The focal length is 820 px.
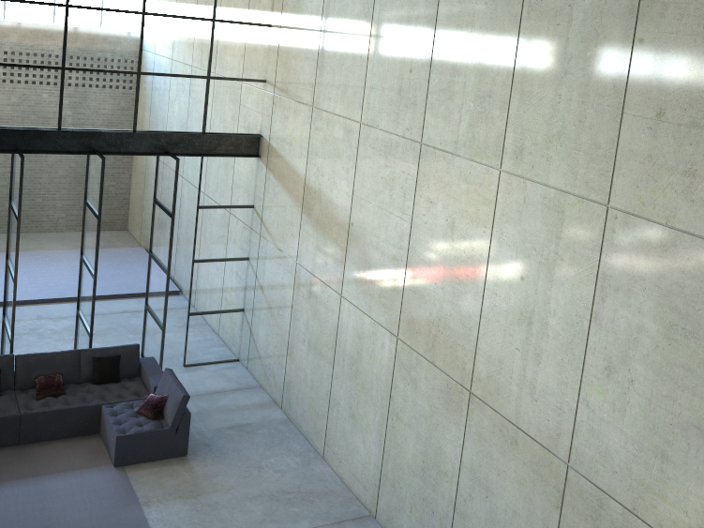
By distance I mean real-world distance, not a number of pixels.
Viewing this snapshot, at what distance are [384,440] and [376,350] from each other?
1.03 meters

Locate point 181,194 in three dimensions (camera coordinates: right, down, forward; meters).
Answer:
(-3.49, -1.41, 16.80)

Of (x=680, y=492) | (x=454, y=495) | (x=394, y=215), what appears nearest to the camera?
(x=680, y=492)

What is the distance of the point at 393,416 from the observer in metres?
9.96

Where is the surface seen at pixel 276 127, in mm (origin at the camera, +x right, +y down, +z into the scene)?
(-1175, -2103, 12560)

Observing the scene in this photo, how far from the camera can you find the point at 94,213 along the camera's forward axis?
12.0m

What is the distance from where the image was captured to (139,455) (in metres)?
10.9

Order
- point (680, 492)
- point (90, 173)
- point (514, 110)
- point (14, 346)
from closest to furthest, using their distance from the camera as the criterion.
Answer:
point (680, 492) → point (514, 110) → point (90, 173) → point (14, 346)

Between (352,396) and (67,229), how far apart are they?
38.6ft

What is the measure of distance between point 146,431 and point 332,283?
117 inches

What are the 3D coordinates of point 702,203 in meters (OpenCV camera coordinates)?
(2.55, -0.44, 6.01)

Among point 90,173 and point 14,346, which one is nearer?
point 90,173

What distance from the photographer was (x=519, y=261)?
25.6 ft

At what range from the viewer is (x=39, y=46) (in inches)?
437

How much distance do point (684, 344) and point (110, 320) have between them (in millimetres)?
11254

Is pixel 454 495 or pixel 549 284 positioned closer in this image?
pixel 549 284

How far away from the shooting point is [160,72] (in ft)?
39.4

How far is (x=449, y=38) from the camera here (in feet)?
28.0

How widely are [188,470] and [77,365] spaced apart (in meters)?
2.30

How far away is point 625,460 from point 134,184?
613 inches

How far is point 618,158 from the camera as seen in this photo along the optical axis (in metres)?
6.66

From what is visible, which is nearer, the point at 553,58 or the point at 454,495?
the point at 553,58

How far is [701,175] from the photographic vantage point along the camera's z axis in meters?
5.99
